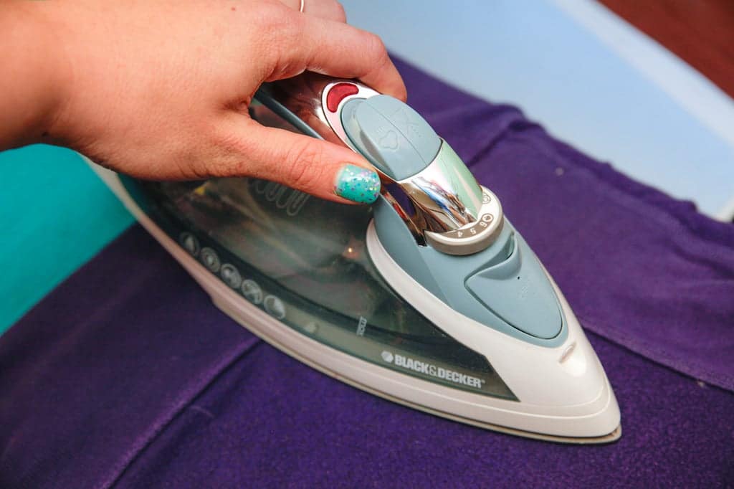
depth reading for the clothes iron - 0.373 metres.
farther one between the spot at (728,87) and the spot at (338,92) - The spot at (728,87).
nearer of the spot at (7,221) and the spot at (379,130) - The spot at (379,130).
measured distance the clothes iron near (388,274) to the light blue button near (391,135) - 0.062 metres.
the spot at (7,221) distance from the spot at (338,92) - 0.195 metres.
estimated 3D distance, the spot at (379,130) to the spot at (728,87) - 0.235 metres.
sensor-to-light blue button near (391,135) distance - 0.340 metres.
